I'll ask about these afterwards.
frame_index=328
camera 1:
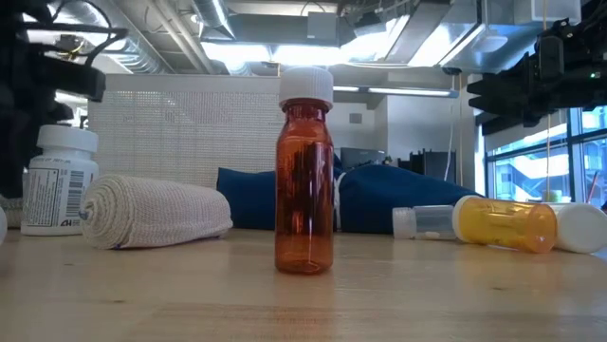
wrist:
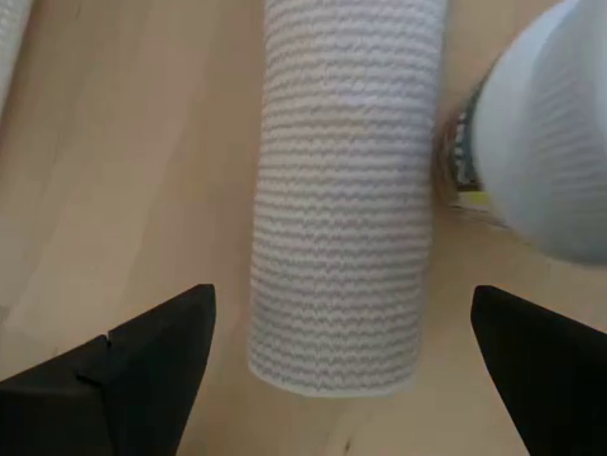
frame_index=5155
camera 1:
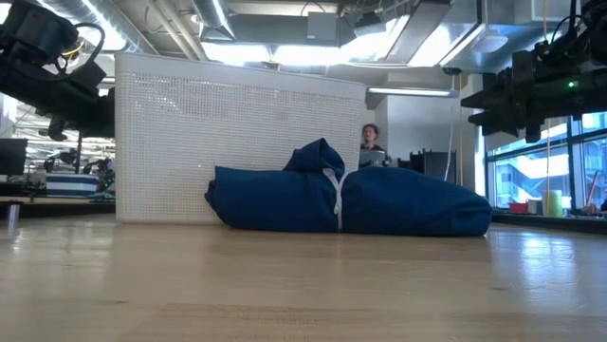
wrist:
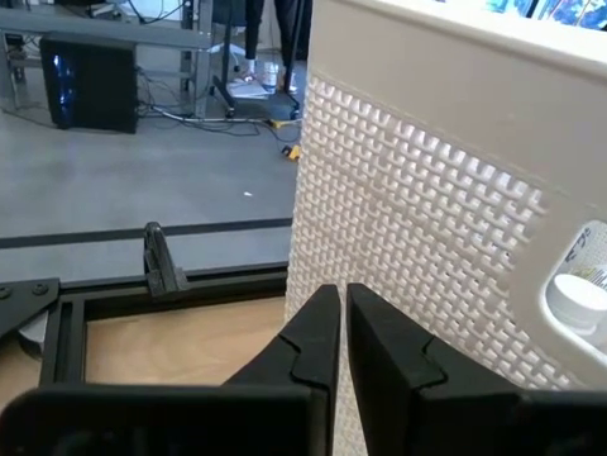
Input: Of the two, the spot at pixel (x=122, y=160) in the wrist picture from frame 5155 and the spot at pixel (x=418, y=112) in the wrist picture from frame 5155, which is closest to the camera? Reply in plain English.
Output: Of the spot at pixel (x=122, y=160) in the wrist picture from frame 5155 and the spot at pixel (x=418, y=112) in the wrist picture from frame 5155, the shallower in depth is the spot at pixel (x=418, y=112) in the wrist picture from frame 5155.
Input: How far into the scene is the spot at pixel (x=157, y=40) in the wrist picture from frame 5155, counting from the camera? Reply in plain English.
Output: The estimated depth of the spot at pixel (x=157, y=40) in the wrist picture from frame 5155 from the camera is 96 inches.
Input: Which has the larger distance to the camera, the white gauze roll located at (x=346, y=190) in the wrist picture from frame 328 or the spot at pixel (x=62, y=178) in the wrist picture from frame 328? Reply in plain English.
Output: Of the white gauze roll located at (x=346, y=190) in the wrist picture from frame 328 and the spot at pixel (x=62, y=178) in the wrist picture from frame 328, the more remote from the camera is the spot at pixel (x=62, y=178) in the wrist picture from frame 328.
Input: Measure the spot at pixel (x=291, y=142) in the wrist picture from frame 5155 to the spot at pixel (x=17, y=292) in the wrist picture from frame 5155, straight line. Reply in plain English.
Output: In the real scene, the spot at pixel (x=291, y=142) in the wrist picture from frame 5155 and the spot at pixel (x=17, y=292) in the wrist picture from frame 5155 are separated by 104 inches, point to point.
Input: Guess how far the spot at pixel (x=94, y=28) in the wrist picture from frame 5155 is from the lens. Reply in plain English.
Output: The depth at the spot at pixel (x=94, y=28) in the wrist picture from frame 5155 is 91 inches.
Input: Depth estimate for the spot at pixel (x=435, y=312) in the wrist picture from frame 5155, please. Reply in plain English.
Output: The picture puts the spot at pixel (x=435, y=312) in the wrist picture from frame 5155 at a depth of 6 inches.
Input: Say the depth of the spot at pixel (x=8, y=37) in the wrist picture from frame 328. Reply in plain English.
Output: The spot at pixel (x=8, y=37) in the wrist picture from frame 328 sits 6 inches from the camera.
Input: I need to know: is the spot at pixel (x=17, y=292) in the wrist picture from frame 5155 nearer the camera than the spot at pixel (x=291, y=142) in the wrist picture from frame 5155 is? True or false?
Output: true
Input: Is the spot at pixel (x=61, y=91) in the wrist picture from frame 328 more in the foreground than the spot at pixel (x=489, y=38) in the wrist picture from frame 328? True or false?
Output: false
